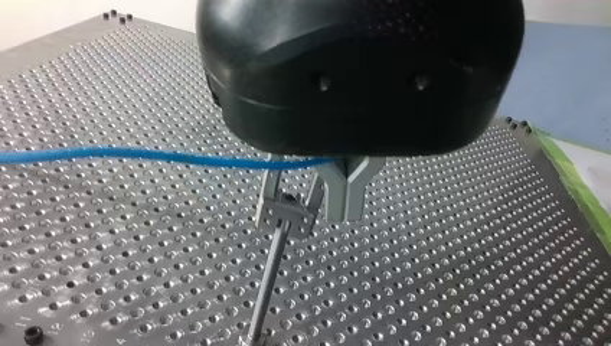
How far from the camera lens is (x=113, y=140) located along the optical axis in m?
0.462

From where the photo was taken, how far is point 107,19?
780mm

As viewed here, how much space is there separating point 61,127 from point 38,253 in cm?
18.8

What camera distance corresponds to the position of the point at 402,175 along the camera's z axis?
0.553 metres

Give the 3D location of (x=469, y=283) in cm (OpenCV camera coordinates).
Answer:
(15.0, 9.5, 41.3)

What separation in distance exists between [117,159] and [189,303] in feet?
0.639

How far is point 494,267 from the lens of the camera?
439 mm

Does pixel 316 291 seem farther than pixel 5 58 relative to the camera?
No

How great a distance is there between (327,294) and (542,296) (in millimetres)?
216

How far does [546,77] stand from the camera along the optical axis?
1.009m

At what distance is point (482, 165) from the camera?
25.02 inches

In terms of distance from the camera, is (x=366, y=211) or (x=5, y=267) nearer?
(x=5, y=267)

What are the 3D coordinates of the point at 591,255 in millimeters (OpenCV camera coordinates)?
(321, 84, 500)

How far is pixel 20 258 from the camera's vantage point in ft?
1.024

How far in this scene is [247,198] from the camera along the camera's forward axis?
17.23 inches

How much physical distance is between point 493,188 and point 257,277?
0.374 meters

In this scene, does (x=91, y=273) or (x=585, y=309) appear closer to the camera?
(x=91, y=273)

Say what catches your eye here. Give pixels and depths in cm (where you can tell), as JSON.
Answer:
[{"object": "post clip", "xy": [286, 215], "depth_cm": 23.6}, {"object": "blue cable", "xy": [146, 153]}]
